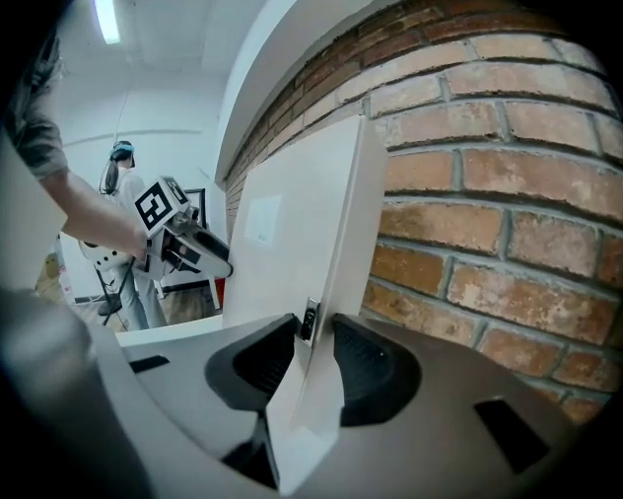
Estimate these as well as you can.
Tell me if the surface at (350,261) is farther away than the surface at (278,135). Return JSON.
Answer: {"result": false}
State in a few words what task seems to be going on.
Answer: Handling a white, box-like object with grippers
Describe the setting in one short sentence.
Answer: It is an indoor room with white walls and a brick wall on the right.
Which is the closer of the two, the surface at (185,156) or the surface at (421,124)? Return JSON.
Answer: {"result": "surface at (421,124)"}
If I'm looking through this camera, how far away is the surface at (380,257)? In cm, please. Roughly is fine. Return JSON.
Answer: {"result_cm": 20}
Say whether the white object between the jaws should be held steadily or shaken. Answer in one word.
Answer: Steadily
